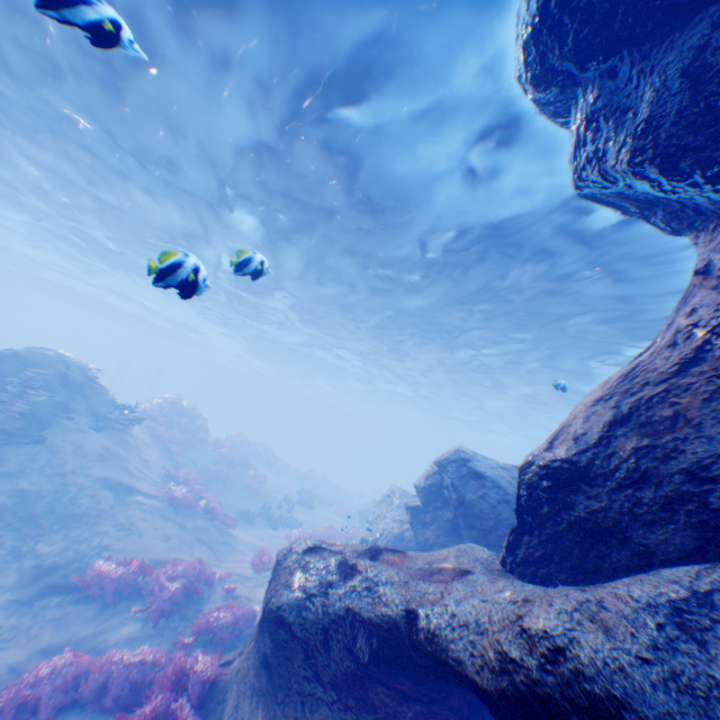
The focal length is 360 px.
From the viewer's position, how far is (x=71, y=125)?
13.6 meters

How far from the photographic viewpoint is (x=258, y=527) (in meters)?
19.8

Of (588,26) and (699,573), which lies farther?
(588,26)

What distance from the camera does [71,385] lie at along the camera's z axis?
1472 centimetres

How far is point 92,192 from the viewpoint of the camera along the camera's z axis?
59.6 feet

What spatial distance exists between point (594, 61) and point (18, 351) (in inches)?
735

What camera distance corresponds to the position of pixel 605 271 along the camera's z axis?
12.6m

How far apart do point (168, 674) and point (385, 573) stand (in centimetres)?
402

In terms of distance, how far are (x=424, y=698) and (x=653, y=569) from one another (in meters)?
3.12

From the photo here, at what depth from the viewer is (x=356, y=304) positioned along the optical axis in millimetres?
21875

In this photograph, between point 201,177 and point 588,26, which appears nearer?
point 588,26

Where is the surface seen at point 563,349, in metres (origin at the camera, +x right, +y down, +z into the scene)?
(10.96, -0.58, 19.44)

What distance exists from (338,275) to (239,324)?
19.4 metres

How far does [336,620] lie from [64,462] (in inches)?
462

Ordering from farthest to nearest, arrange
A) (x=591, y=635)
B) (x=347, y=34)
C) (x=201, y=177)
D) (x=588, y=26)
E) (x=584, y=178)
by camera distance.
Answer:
(x=201, y=177) → (x=347, y=34) → (x=584, y=178) → (x=588, y=26) → (x=591, y=635)

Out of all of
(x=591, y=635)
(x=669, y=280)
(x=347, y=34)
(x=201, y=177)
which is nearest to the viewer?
(x=591, y=635)

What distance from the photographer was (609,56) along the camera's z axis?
148 inches

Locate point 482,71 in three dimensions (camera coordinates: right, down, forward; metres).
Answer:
(2.63, -6.22, 7.76)

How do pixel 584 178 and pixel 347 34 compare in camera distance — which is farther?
pixel 347 34

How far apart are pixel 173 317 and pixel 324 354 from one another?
18.6 m

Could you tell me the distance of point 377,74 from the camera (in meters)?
8.47

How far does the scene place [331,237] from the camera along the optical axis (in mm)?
15695

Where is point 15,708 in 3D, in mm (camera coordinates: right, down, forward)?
(-5399, 5452, 5637)
